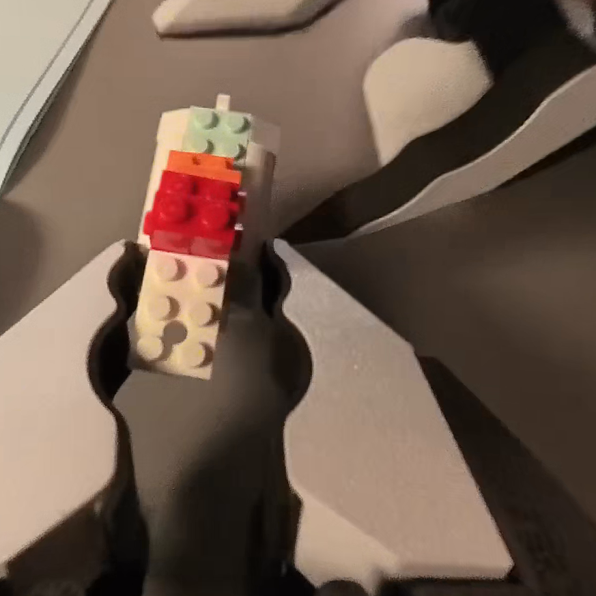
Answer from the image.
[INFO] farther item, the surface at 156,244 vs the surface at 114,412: the surface at 156,244
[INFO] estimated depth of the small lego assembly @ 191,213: 10.6 centimetres
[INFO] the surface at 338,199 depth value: 17.2 centimetres
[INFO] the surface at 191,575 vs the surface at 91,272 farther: the surface at 191,575
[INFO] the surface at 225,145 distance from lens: 13.6 centimetres
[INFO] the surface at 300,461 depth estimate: 7.7 centimetres
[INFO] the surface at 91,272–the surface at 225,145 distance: 4.8 centimetres
